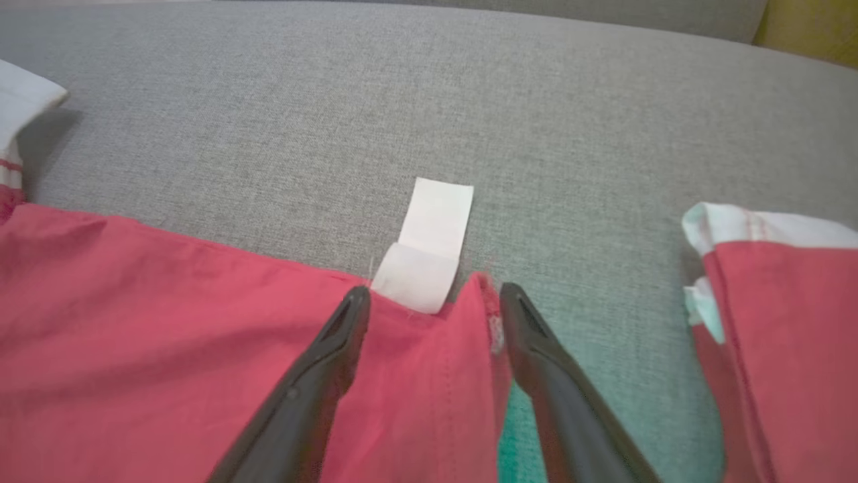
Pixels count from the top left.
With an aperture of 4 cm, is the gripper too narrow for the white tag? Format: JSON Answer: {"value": false}
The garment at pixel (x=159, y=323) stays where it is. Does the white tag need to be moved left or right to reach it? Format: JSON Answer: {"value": "left"}
